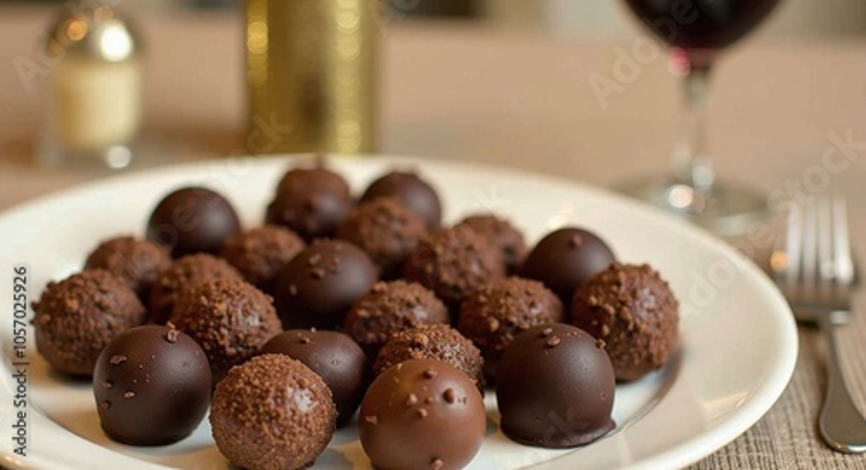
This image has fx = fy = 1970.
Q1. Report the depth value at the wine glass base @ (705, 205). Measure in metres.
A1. 0.757 metres

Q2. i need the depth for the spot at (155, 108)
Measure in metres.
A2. 0.861 metres

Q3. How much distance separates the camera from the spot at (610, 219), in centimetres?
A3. 70.0 centimetres

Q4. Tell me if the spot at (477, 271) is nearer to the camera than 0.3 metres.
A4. nope

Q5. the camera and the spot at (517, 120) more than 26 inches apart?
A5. yep

